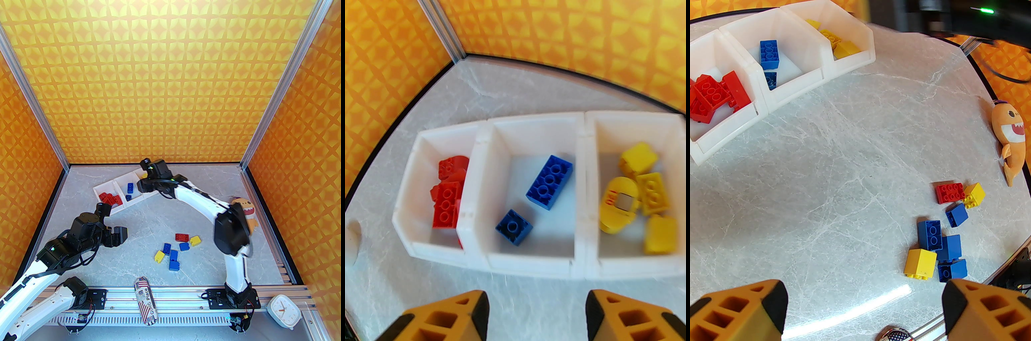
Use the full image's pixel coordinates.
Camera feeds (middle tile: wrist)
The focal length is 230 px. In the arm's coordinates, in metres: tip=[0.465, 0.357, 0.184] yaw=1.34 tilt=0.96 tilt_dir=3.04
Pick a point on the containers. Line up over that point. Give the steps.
Containers: pixel (584, 146)
Spot straight below the gripper: (561, 289)
Error right in the image: about 0.038 m
Error up in the image: about 0.141 m
Image right, in the arm's axes = (cos(yaw), sin(yaw)) = (cos(1.34), sin(1.34)) = (0.229, 0.973)
Image up, in the arm's axes = (-sin(yaw), cos(yaw)) = (-0.973, 0.229)
Move = error right * image right + error up * image up = 0.038 * (0.229, 0.973) + 0.141 * (-0.973, 0.229) = (-0.128, 0.069) m
Goal = tip + move = (0.465, 0.357) + (-0.128, 0.069) = (0.337, 0.426) m
Length of the move = sqrt((-0.128)^2 + 0.069^2) = 0.145 m
Lined up before the move (within 0.02 m)? 0.145 >= 0.02, so no
